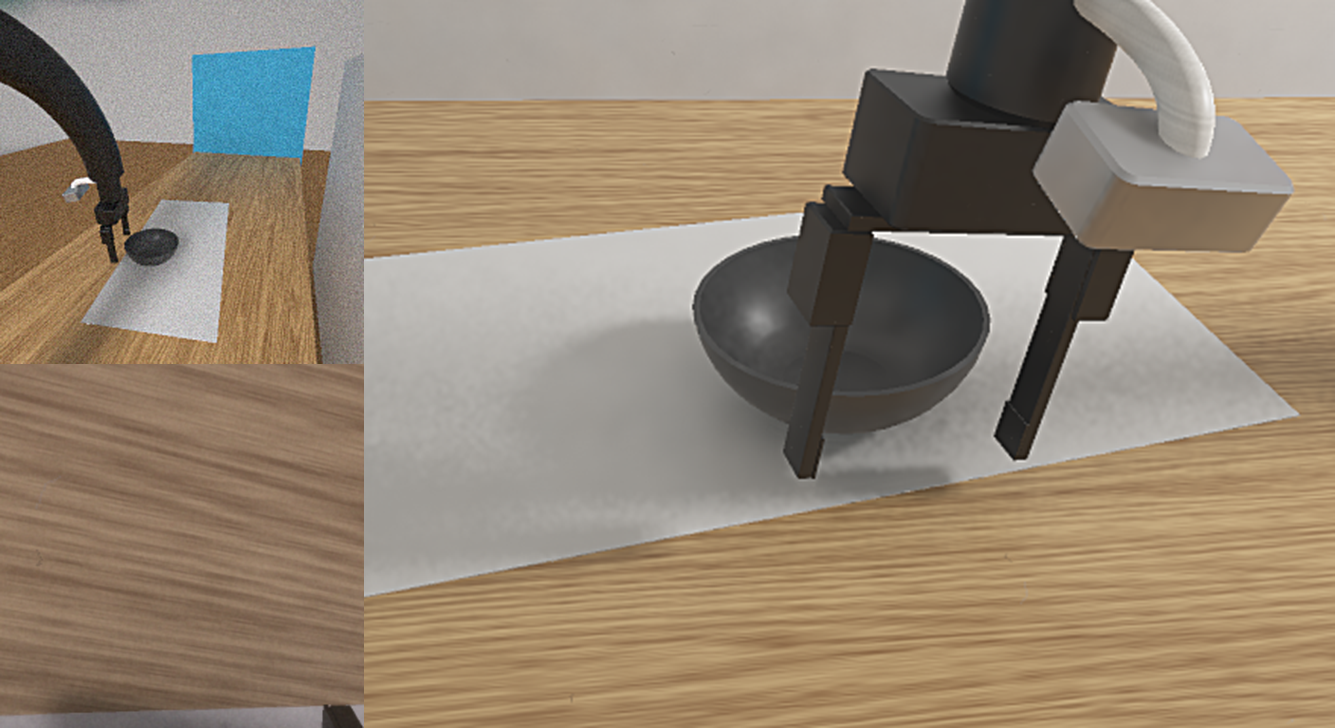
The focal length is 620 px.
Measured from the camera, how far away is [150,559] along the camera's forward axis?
17.6 centimetres

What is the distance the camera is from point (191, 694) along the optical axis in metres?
0.19

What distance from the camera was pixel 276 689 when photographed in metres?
0.19

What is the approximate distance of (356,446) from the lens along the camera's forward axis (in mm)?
180

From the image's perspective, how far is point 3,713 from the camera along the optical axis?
0.580ft

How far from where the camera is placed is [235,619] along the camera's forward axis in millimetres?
184

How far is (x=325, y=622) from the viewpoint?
0.19 m

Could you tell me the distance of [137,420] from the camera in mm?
167

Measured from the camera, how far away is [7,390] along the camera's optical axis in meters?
0.16

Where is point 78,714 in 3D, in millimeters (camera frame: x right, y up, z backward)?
(-30, -49, -180)

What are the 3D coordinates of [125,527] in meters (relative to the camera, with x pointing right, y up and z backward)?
(-0.016, 0.005, -0.172)
